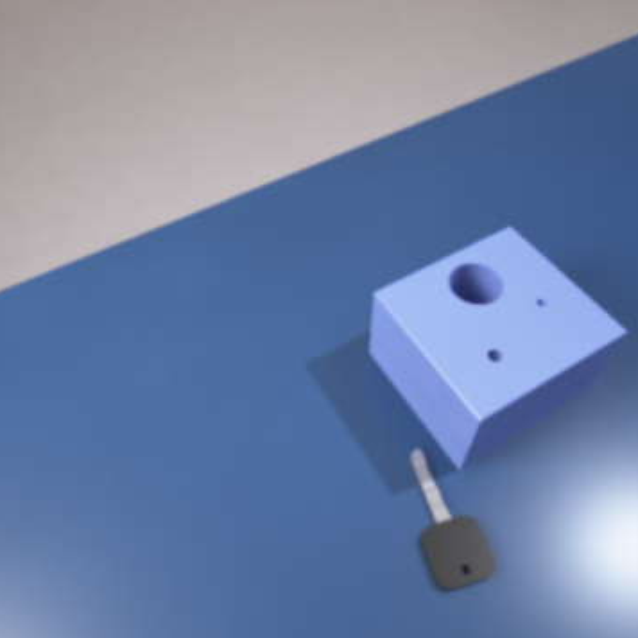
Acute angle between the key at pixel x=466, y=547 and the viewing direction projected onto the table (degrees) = 13
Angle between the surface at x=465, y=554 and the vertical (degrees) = 90
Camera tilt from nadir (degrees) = 36
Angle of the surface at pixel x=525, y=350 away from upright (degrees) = 90
